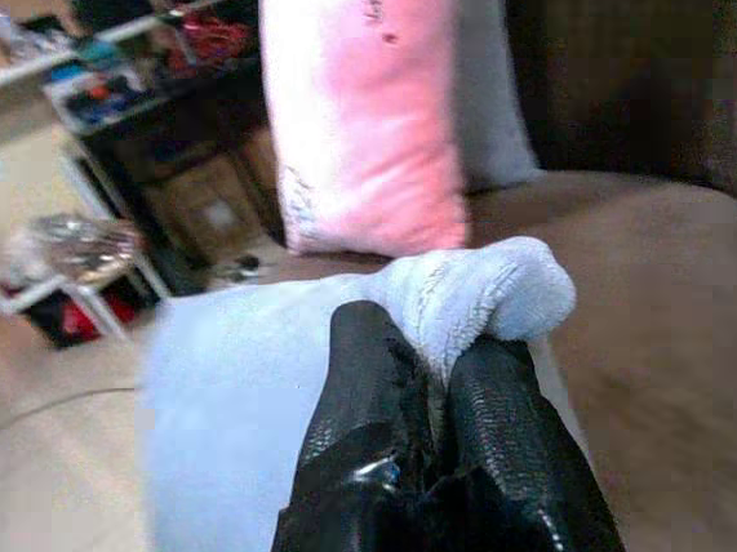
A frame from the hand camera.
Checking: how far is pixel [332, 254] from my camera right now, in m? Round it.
About 0.62 m
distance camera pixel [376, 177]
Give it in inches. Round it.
About 20 in
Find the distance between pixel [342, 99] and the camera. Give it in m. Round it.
About 0.51 m
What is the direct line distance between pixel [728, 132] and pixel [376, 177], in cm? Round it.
About 30 cm
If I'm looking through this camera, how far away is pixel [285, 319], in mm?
About 133 mm
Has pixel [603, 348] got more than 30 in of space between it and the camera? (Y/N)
N
